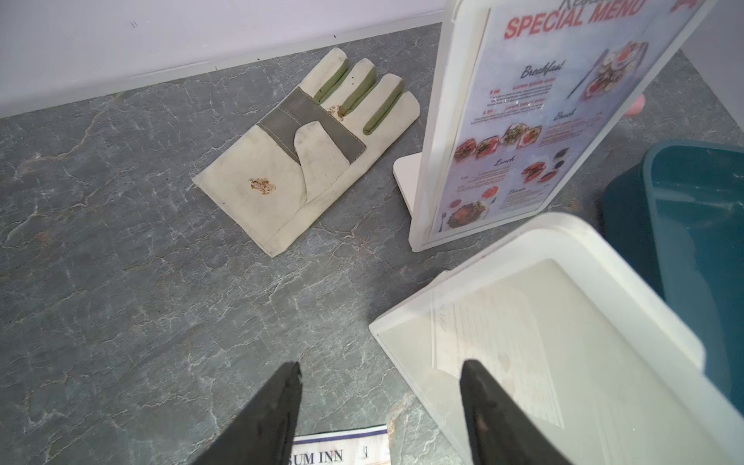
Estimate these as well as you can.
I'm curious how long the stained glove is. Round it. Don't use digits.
Ten inches.
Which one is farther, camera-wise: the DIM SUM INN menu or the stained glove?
The stained glove.
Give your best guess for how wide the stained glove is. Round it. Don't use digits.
Five inches.
